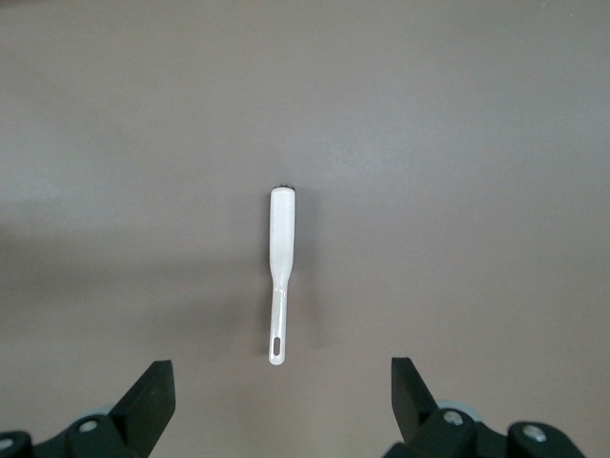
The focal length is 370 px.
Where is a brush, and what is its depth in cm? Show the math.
Position in the image: (280, 267)
Opposite edges: (282, 186), (282, 363)
Size in pixels = 363 - 186 = 177 px
Physical size ≈ 26.7 cm
Depth = focal length · physical size / size in pixels = 370 · 26.7 / 177 = 55.8 cm
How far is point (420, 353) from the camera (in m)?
0.647
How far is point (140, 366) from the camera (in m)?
0.645
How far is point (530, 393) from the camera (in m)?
0.655
